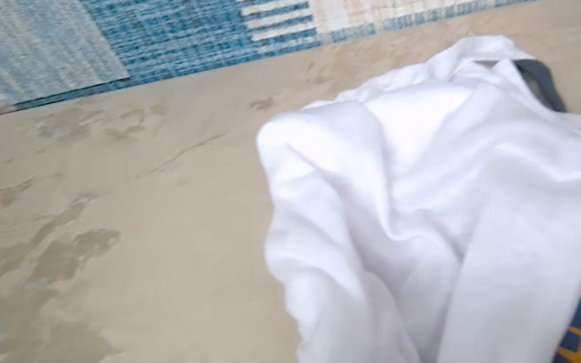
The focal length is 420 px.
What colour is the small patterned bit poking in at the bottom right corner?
Navy blue with orange
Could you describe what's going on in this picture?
A crumpled white cloth takes up much of the right side, with a small dark grey-green piece near its upper edge. It rests over a beige, patchy surface, and a woven-looking blue and off-white rug or mat runs along the top. A bit of something navy and orange peeks in at the lower right.
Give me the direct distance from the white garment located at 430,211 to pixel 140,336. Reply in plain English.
About 199 millimetres.
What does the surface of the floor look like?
It is mottled, with irregular darker patches scattered across it.
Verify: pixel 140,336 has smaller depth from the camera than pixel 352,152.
no
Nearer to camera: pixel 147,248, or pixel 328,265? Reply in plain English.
Pixel 328,265 is in front.
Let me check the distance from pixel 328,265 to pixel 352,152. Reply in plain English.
They're about 70 millimetres apart.
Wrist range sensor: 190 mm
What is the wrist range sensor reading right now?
190 mm
